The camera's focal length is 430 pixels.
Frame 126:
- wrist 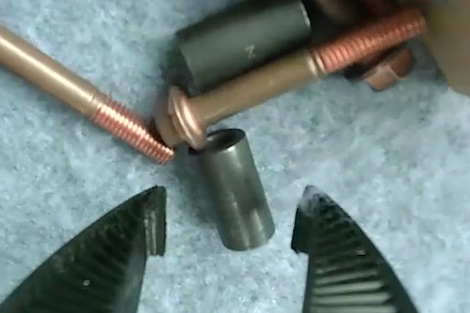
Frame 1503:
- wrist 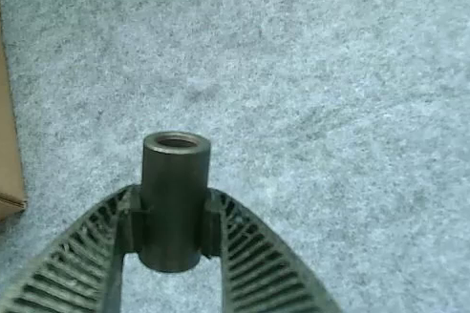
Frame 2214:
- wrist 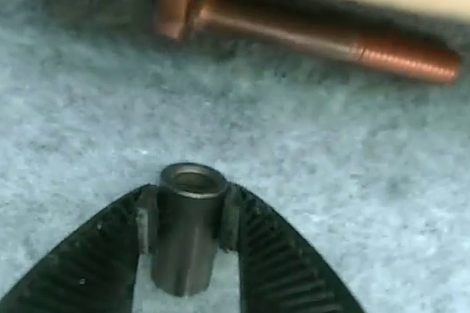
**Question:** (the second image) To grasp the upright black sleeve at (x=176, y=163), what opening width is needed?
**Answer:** 1.7 centimeters

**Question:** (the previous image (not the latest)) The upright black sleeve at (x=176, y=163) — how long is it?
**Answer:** 3.8 centimeters

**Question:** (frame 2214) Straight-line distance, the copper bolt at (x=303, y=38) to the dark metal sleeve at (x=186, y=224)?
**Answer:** 5.4 centimeters

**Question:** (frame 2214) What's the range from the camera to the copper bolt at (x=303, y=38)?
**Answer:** 9.7 centimeters

